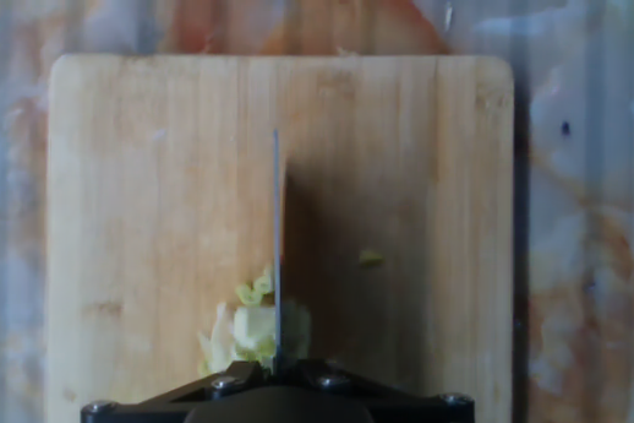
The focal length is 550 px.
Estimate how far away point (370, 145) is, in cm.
27.9
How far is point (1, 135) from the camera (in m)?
0.304
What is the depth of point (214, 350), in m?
0.280
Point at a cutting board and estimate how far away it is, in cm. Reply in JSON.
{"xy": [392, 123], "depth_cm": 27.9}
